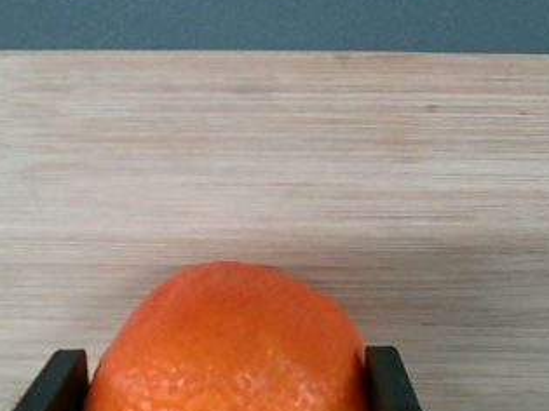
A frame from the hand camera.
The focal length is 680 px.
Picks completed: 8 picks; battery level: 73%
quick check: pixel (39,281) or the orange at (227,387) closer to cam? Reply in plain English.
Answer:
Checking pixel (39,281) against the orange at (227,387), the one with less depth is the orange at (227,387).
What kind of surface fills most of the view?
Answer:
A light wooden surface
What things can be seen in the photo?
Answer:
A round orange fruit, two dark gripper fingers, a light wooden surface and a blue-grey area behind it are in view.
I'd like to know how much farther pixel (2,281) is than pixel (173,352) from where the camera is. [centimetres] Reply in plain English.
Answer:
The depth of pixel (2,281) exceeds that of pixel (173,352) by 4.6 cm.
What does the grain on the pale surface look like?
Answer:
It has fine streaks running from side to side in light and darker brown.
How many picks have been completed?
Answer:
8 picks have been completed.
